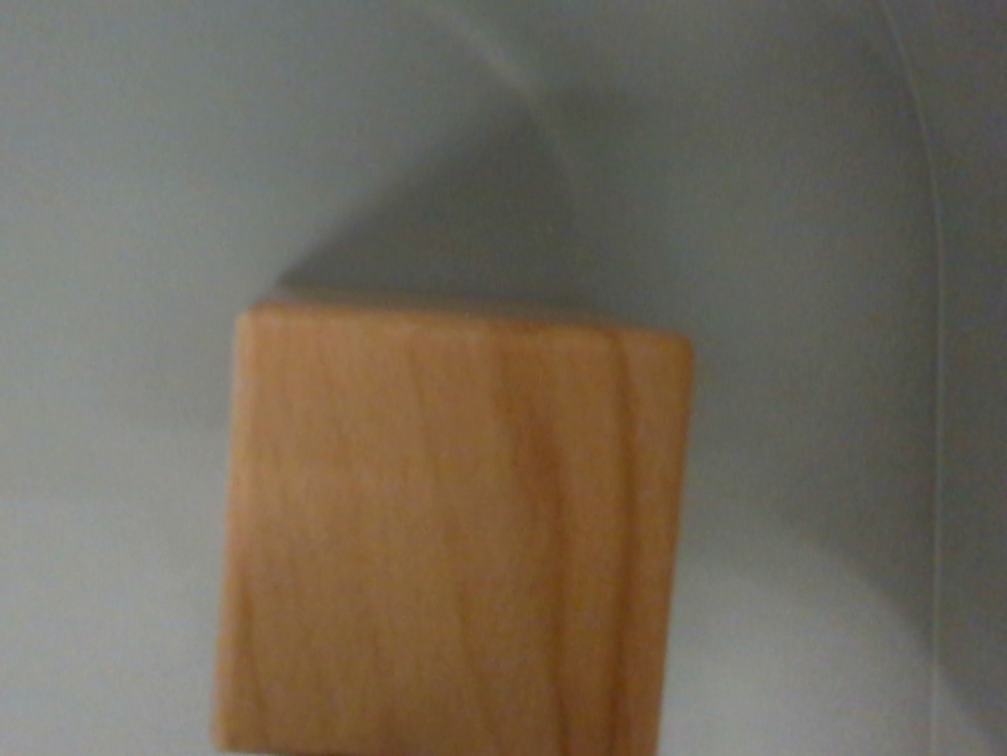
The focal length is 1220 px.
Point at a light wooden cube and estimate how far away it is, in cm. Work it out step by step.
Pixel: (456, 486)
Endpoints: (228, 522), (672, 556)
Size in pixels = √((672 - 228)² + (556 - 522)²) = 445 px
True size ≈ 4.3 cm
Depth = focal length × true size / size in pixels = 1220 × 4.3 / 445 = 11.8 cm
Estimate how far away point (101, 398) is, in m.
0.157
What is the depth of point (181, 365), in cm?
15.7
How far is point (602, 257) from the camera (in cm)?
15.5
